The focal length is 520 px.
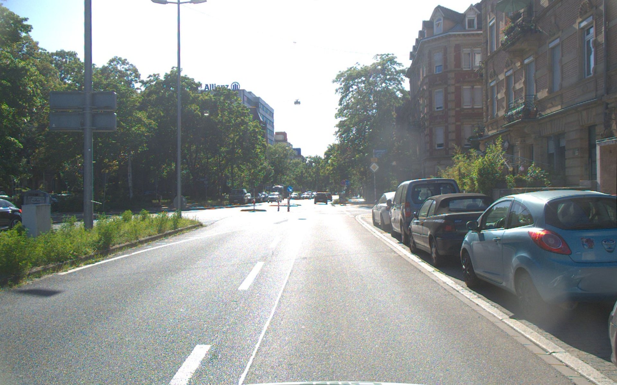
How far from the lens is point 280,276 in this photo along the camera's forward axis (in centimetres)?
939

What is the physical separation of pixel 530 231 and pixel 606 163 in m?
13.9

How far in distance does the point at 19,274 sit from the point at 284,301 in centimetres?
453

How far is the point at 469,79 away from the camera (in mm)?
49450

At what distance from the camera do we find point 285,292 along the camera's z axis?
789 centimetres

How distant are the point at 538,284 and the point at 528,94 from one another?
2215 cm

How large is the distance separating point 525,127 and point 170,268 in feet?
64.5

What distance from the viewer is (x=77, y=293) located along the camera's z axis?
25.3ft

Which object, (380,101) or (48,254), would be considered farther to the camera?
(380,101)

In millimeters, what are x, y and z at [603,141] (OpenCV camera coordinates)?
(10001, -1568, 17910)

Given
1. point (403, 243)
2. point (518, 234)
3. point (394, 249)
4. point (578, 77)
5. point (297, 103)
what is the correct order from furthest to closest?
point (297, 103) → point (578, 77) → point (403, 243) → point (394, 249) → point (518, 234)

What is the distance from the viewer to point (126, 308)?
6.68 m

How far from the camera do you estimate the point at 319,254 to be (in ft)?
41.3

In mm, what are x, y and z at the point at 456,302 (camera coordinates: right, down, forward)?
(2051, 1545, 7457)

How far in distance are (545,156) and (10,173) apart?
30541 millimetres

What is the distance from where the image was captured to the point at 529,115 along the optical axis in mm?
24418

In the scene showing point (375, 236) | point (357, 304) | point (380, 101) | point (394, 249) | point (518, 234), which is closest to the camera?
point (518, 234)

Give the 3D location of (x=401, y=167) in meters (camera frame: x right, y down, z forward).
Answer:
(12.36, -2.91, 72.74)

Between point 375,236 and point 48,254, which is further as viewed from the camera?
point 375,236

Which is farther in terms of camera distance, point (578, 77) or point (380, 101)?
point (380, 101)

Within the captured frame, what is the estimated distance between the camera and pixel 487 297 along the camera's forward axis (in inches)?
302

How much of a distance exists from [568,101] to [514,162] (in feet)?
12.5

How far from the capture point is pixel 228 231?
1905cm
